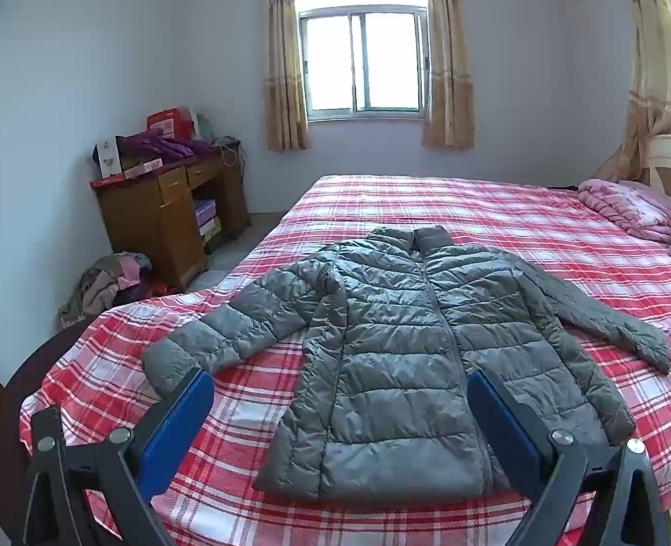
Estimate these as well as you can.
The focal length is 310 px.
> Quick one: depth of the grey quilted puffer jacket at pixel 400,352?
About 41 centimetres
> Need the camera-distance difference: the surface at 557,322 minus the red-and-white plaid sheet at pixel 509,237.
About -48 centimetres
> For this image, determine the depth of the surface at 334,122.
About 221 centimetres
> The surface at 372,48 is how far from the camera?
About 194 centimetres
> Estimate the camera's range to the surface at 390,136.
About 219 centimetres
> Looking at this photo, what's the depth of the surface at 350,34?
About 187 centimetres
